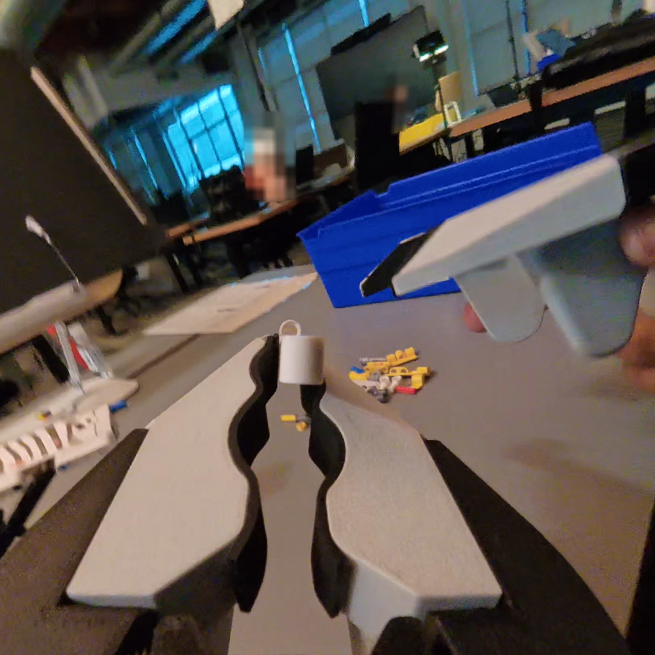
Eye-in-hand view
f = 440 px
Camera-to-surface at (631, 279) range?
Options: 15.2 centimeters | 27.4 centimeters

15.2 centimeters

What distance separates the surface at (585, 75) from the surface at (631, 279)?
Options: 33.5 centimeters | 160.0 centimeters | 73.2 centimeters | 15.3 centimeters

160.0 centimeters

The surface at (396, 155) and the surface at (411, 407): which one is nearer to the camera?
Options: the surface at (396, 155) | the surface at (411, 407)

the surface at (411, 407)

Find the depth of the surface at (155, 520).
Options: 4.4 centimeters | 6.9 centimeters

6.9 centimeters

